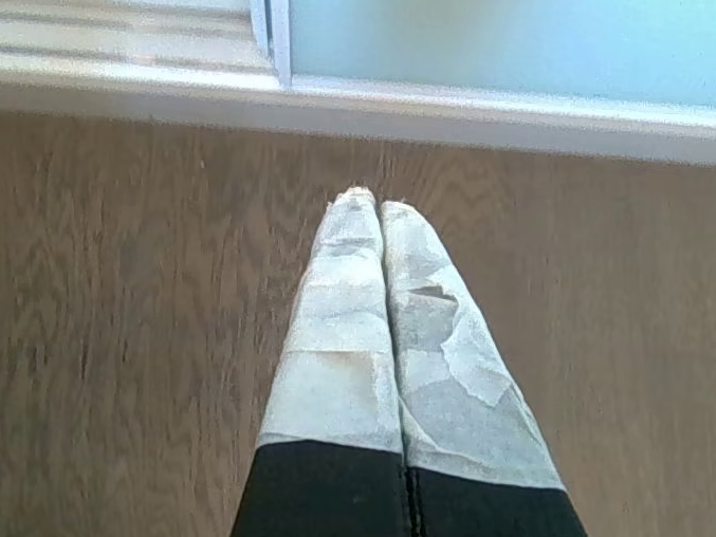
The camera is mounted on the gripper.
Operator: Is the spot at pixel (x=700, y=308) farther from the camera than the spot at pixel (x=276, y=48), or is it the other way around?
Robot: the spot at pixel (x=700, y=308)
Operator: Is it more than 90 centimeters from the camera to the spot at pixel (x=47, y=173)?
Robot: no
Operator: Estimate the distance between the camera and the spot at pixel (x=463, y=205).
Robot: approx. 72.9 centimeters
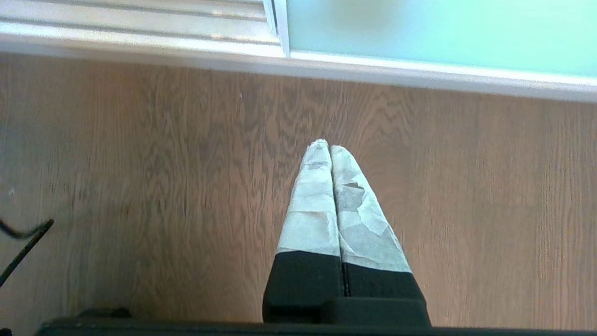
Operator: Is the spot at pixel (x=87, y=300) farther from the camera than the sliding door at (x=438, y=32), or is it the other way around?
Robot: the spot at pixel (x=87, y=300)
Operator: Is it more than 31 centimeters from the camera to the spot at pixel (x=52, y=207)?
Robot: yes
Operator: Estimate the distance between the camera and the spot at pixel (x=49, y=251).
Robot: approx. 56.2 centimeters
